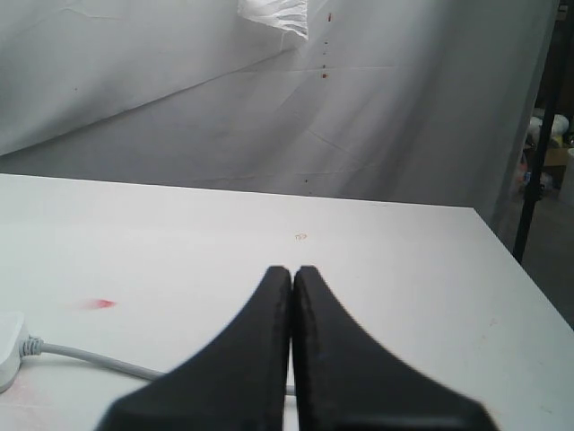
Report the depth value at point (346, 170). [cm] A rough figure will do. 99 cm.
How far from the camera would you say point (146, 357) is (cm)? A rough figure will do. 37 cm.
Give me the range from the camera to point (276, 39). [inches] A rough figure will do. 34 in.
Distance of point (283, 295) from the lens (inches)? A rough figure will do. 4 in.
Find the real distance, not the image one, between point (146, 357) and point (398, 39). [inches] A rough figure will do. 30 in.
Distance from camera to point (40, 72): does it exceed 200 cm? Nope.
